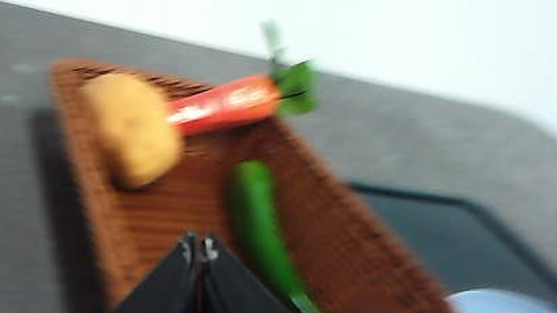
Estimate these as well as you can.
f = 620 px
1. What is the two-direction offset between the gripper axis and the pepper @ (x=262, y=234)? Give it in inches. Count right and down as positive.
(1.5, 4.9)
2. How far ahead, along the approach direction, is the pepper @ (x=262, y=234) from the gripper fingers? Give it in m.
0.222
